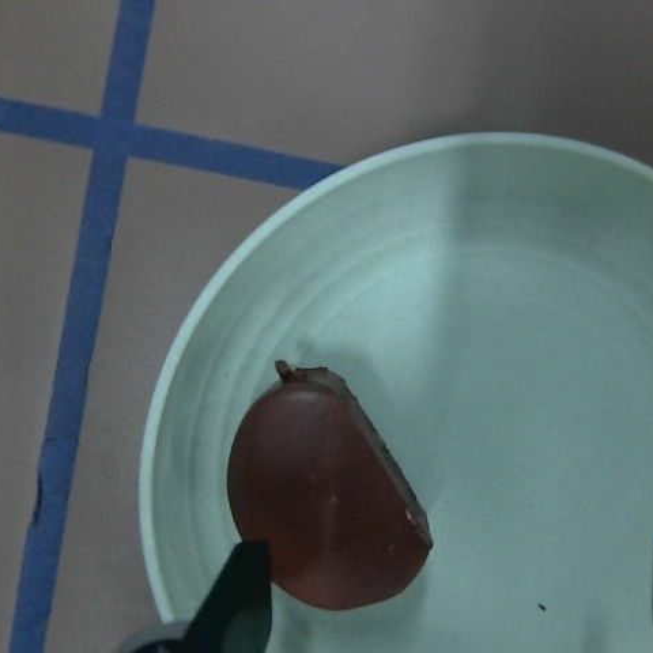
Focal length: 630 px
Figure out whether the pale green round plate located at (x=582, y=367) lies left or right of the hand. -> right
need the TCP aimed at the pale green round plate located at (x=582, y=367), camera frame up or down? -> up
if the hand moves 2.6 cm straight ahead, does it still fall short of the pale green round plate located at (x=582, y=367)
(yes/no) -> yes
